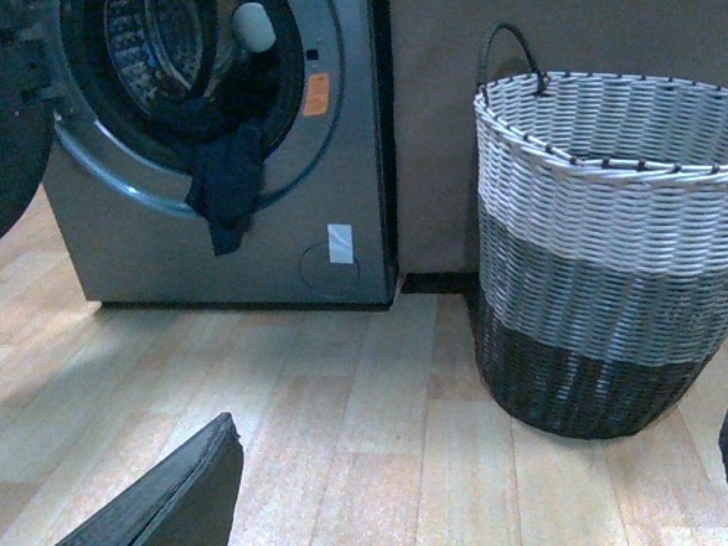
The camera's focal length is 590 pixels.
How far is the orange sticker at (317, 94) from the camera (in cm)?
87.1
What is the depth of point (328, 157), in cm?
96.8
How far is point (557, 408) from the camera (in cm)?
81.2
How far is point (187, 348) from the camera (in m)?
1.041
